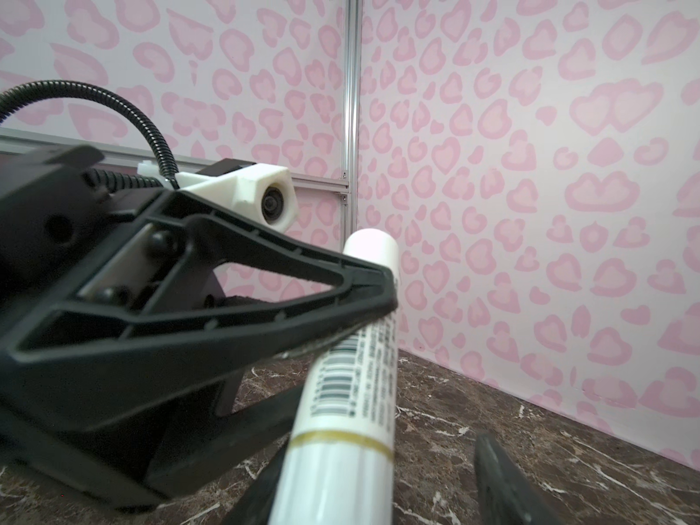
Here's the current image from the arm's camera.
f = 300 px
- the white glue stick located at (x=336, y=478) offset from gripper (L/R) (mm; use signs: + is left): 9
